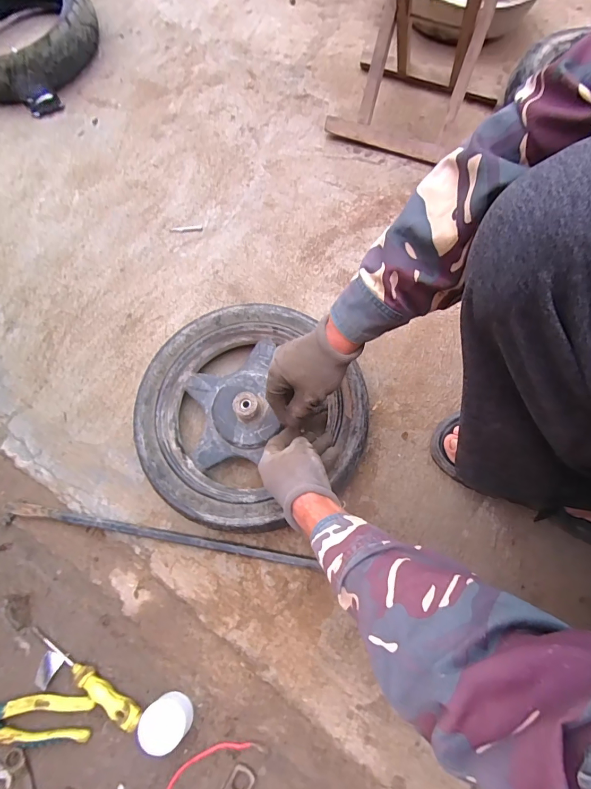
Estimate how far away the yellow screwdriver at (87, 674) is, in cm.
52.6
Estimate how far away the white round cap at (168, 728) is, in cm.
50.9
